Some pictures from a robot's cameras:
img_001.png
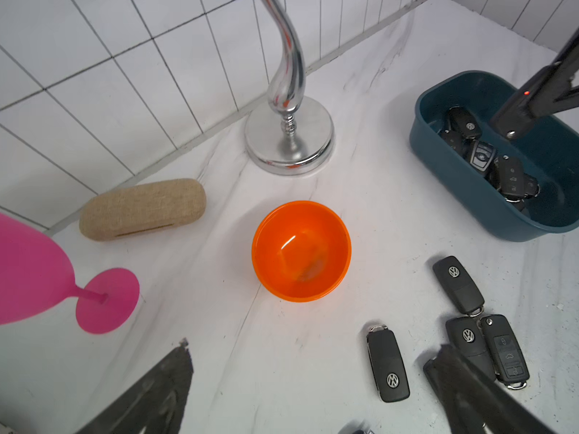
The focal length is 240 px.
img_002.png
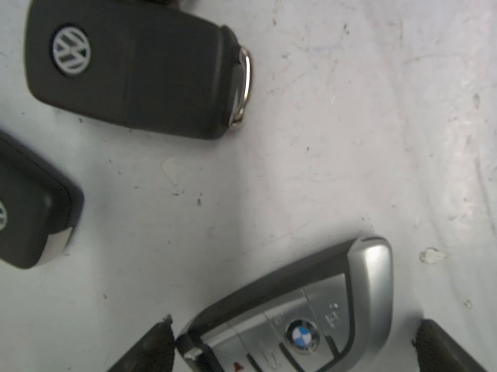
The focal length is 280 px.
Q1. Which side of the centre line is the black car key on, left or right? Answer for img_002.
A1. left

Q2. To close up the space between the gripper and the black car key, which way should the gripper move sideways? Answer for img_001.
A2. right

